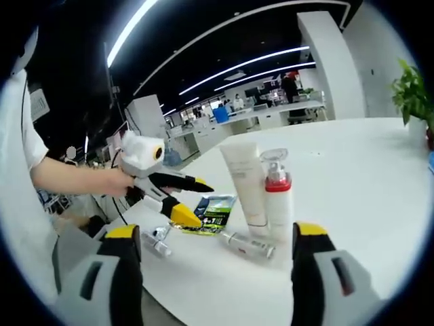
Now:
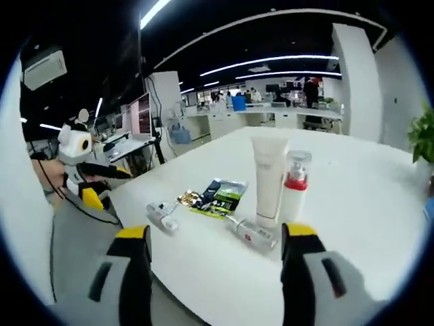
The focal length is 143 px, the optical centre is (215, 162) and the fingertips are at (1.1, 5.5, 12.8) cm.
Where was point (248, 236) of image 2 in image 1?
[242, 249]
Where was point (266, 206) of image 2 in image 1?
[253, 215]
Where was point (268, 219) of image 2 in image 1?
[259, 228]
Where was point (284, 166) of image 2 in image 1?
[260, 169]
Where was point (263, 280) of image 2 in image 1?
[264, 291]
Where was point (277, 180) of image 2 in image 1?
[257, 186]
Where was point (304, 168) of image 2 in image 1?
[282, 167]
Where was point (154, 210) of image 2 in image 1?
[148, 237]
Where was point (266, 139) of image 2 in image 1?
[235, 147]
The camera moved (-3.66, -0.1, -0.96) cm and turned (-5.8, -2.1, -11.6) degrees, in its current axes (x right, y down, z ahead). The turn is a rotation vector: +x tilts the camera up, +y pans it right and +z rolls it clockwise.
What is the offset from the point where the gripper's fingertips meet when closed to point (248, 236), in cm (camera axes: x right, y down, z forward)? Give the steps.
Same point in image 1: (242, 249)
Lens distortion: too large to triangulate
Estimated depth: about 23.4 cm
Right of the camera: about 6.0 cm
Down from the camera: about 13.8 cm
From the fingertips = (right, down, depth) - fingertips = (6.0, 13.8, 23.4) - (1.1, 5.5, 12.8) = (4.9, 8.3, 10.6) cm
Would the fingertips close on that exact spot? no
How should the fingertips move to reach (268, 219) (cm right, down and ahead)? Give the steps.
Same point in image 1: (259, 228)
Lens distortion: too large to triangulate
Estimated depth: about 25.1 cm
Right of the camera: about 10.3 cm
Down from the camera: about 11.3 cm
From the fingertips = (right, down, depth) - fingertips = (10.3, 11.3, 25.1) - (1.1, 5.5, 12.8) = (9.2, 5.8, 12.3) cm
Would the fingertips close on that exact spot? no
